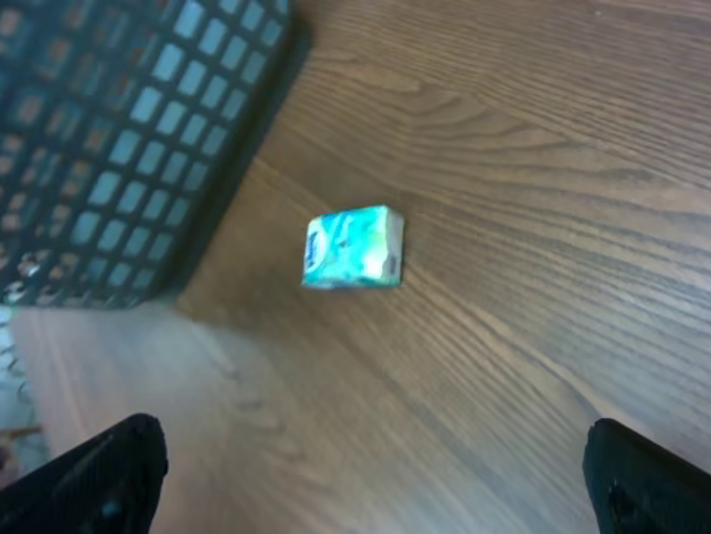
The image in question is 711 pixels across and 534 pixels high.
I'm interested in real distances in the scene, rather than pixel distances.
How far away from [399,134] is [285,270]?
0.488 feet

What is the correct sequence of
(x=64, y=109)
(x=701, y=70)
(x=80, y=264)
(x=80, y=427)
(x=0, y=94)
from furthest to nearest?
(x=80, y=427), (x=80, y=264), (x=64, y=109), (x=0, y=94), (x=701, y=70)

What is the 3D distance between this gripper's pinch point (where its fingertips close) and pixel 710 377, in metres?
0.214

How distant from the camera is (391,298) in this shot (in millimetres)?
345

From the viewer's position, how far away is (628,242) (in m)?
0.260

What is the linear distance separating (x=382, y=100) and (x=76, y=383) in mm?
488

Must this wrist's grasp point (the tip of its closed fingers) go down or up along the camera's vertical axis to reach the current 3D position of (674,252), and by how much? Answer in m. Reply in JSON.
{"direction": "up", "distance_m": 0.042}

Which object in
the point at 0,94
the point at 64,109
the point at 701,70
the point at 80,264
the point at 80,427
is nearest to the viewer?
the point at 701,70

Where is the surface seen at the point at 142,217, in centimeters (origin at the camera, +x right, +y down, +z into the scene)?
(-18.3, -4.3, 42.2)

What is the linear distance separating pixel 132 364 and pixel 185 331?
0.093 m

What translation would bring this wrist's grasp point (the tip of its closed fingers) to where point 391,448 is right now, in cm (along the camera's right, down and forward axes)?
(2.0, 8.6, 22.4)

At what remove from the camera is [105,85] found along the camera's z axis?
347 millimetres

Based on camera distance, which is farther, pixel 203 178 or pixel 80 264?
pixel 203 178

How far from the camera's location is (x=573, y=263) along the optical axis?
0.903 feet

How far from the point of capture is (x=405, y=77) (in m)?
0.386

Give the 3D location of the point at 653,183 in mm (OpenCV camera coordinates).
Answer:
(167, -47, 259)

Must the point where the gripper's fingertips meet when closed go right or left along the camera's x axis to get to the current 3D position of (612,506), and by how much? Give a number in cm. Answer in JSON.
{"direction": "right", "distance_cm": 4.1}

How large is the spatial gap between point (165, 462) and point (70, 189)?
0.334 metres

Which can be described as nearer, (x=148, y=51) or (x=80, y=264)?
(x=148, y=51)

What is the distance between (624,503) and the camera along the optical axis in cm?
7.9

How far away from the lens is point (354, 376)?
13.77 inches

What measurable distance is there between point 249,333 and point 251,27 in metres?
0.259

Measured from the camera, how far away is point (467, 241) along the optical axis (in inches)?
12.60

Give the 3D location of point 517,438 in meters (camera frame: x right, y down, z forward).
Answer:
(0.094, 0.099, 0.272)

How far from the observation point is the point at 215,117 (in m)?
0.423

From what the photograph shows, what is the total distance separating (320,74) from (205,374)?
0.298 meters

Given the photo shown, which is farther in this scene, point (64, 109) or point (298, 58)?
point (298, 58)
